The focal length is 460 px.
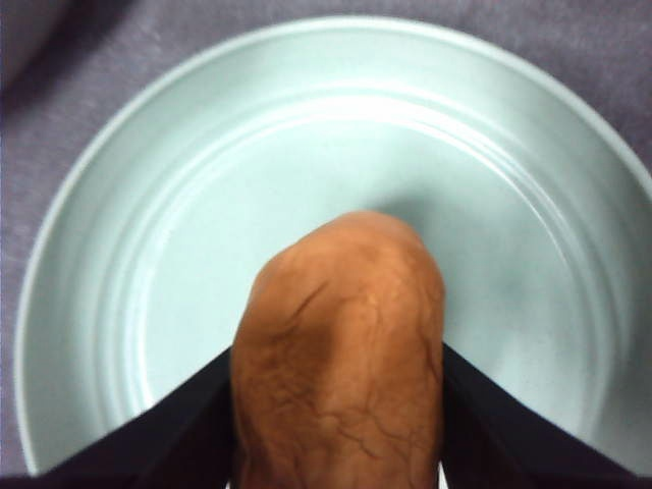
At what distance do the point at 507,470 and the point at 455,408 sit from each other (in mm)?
21

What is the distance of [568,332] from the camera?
13.6 cm

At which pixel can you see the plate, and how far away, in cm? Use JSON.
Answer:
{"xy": [153, 204], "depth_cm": 16.5}

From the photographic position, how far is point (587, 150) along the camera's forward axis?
0.125m

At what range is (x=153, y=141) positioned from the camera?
0.159 meters

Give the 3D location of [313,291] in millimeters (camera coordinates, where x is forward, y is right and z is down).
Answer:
(95, -4, 10)

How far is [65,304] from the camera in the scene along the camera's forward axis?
161mm

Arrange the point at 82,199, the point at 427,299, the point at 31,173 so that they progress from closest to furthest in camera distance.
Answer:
the point at 427,299
the point at 82,199
the point at 31,173

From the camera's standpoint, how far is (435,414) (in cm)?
9.6

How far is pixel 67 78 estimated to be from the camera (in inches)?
7.49

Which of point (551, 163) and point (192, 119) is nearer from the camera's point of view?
point (551, 163)

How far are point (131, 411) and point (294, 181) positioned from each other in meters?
0.099

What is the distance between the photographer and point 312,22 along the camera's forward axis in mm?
140

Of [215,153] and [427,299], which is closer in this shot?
[427,299]

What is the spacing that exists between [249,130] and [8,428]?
15.2cm

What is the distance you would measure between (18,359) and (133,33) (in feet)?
0.423

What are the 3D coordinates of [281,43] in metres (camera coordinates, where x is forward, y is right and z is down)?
(0.145, -0.017, -0.063)

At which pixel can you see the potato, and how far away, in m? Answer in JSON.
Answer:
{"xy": [339, 345], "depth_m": 0.091}

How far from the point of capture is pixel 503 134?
139 mm

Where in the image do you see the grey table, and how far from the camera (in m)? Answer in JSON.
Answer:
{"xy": [41, 122], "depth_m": 0.191}
